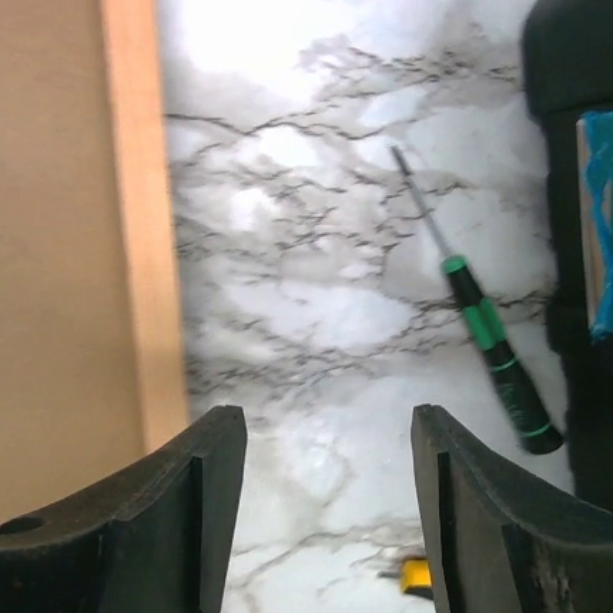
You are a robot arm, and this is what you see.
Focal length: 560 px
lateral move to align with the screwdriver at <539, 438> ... Right 9.0 centimetres
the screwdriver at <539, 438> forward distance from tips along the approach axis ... 4.7 centimetres
